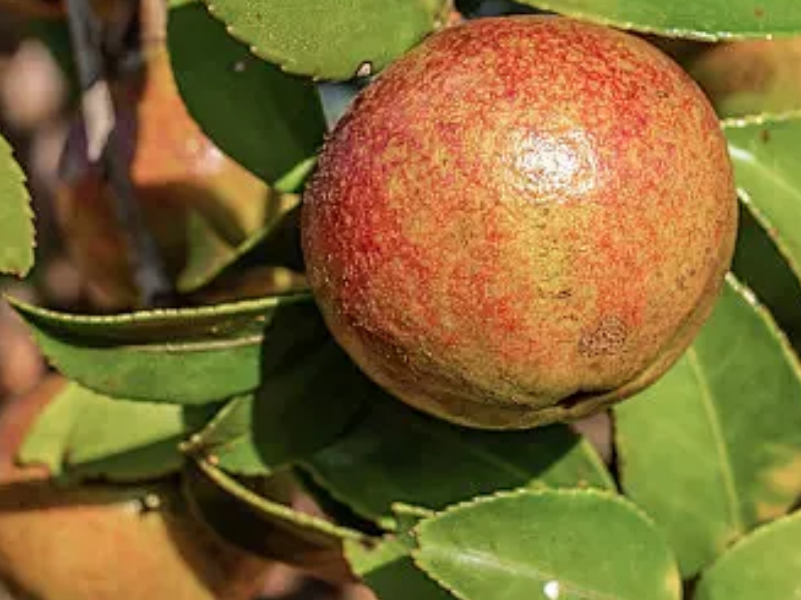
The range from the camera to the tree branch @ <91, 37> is 378 millimetres.
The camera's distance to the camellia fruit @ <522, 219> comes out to 294 millimetres.
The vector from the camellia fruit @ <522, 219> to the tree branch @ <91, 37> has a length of 105 millimetres.
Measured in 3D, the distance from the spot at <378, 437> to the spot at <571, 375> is 56 millimetres.
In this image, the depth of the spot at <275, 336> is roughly 336 millimetres.
